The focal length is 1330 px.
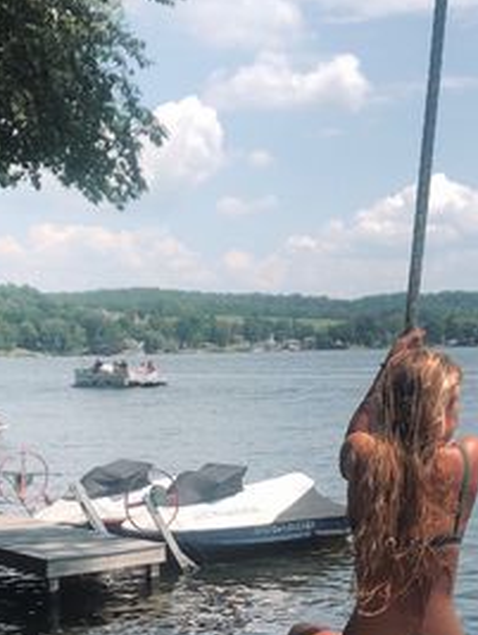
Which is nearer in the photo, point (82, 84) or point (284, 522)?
point (82, 84)

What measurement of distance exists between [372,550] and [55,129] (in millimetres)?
14672

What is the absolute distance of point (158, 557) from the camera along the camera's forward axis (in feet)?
66.5

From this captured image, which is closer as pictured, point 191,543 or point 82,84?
point 82,84

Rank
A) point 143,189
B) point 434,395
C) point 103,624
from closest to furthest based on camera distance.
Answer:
point 434,395 < point 103,624 < point 143,189

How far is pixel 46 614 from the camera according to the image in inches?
727

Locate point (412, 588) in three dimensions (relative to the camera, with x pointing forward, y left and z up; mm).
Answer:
(4726, -627, -978)

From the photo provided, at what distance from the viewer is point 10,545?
20030mm

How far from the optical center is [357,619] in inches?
188

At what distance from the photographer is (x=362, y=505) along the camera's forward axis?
456 cm

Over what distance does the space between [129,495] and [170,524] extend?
1.59m

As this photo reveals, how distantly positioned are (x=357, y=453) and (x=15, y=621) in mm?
14568

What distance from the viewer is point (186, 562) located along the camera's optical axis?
2279 cm

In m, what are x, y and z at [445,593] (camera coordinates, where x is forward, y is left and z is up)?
(4.75, -0.75, -1.00)

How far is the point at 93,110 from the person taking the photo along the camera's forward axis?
62.2 feet

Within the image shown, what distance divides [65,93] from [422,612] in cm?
1440

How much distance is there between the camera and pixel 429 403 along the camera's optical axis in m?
4.59

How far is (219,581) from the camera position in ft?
71.8

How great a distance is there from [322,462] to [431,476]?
1626 inches

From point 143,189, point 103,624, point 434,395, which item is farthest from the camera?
point 143,189

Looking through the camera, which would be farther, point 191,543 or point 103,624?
point 191,543

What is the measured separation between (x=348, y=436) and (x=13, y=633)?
1369cm

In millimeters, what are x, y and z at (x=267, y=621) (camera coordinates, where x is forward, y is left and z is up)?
(18537, -404, -4311)
